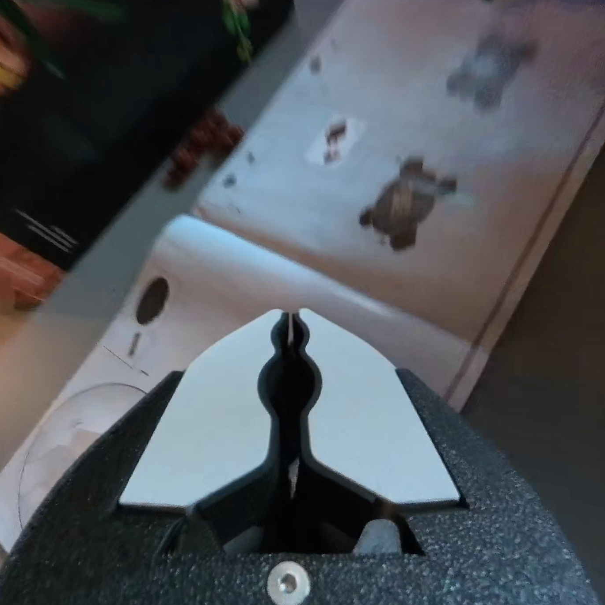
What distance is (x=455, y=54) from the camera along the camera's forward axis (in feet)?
0.730

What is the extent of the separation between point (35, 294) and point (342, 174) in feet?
0.636

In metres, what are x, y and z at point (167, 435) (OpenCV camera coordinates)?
(-0.030, 0.030, 0.074)

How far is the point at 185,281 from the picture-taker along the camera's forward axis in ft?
0.640

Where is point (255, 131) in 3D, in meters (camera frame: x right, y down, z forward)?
(-0.031, -0.104, 0.235)

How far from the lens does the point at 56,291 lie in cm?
21.7

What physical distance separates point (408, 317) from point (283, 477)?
8.9cm

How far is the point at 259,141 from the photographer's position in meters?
0.230

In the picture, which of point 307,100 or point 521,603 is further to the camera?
point 307,100

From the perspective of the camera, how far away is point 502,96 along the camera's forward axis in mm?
203

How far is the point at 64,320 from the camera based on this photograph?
8.13 inches

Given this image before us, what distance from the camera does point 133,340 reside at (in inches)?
7.48

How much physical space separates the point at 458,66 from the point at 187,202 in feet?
0.566

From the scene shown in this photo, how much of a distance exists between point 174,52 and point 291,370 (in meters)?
0.191

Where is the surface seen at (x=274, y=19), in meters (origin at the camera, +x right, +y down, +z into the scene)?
(-0.020, -0.185, 0.259)

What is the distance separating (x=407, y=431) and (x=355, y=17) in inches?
10.93

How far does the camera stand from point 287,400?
0.154 m

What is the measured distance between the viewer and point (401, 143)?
205 mm

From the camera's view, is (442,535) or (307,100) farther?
(307,100)

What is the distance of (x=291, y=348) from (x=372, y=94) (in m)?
0.173
